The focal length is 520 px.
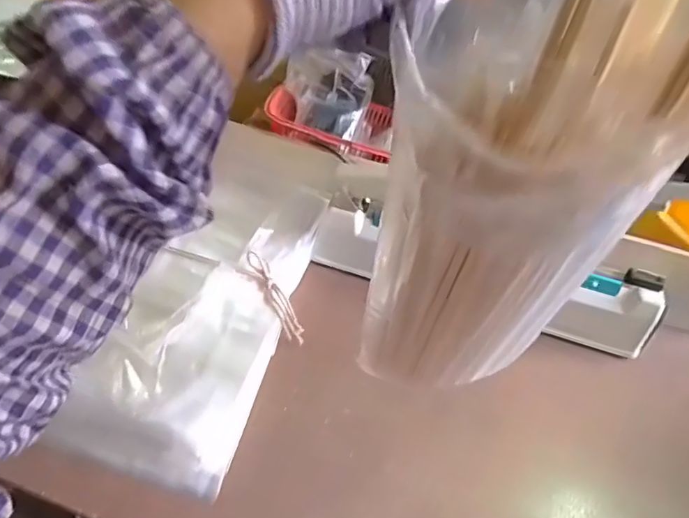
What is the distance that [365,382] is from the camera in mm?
575

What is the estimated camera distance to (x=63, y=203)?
0.592 ft

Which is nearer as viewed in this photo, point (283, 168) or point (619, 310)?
point (619, 310)

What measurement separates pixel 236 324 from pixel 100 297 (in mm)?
336

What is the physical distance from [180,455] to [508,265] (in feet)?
1.17

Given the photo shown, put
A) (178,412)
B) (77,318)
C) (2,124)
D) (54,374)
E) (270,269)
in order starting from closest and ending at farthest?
(2,124), (77,318), (54,374), (178,412), (270,269)

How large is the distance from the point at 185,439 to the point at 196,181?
0.34 m

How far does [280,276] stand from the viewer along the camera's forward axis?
0.65m

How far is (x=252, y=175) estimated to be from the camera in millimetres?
755

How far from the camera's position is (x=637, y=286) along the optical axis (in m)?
0.66

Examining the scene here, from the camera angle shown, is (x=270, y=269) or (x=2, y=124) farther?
(x=270, y=269)

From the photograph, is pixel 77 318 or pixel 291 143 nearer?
pixel 77 318

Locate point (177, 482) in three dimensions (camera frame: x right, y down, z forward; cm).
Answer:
(-16.0, 21.4, 46.7)

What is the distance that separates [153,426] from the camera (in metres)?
0.46

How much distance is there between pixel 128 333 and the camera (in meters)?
0.52

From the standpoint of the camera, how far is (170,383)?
491 mm

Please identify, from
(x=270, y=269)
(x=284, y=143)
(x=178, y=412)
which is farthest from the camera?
(x=284, y=143)

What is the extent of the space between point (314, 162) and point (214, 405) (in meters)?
0.42

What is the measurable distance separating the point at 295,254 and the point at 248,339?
0.16m

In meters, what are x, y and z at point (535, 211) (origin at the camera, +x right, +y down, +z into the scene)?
(0.079, -0.019, 0.236)

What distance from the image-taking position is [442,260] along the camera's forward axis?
27.4cm

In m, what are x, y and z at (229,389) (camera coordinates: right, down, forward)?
(-0.115, 0.130, 0.499)
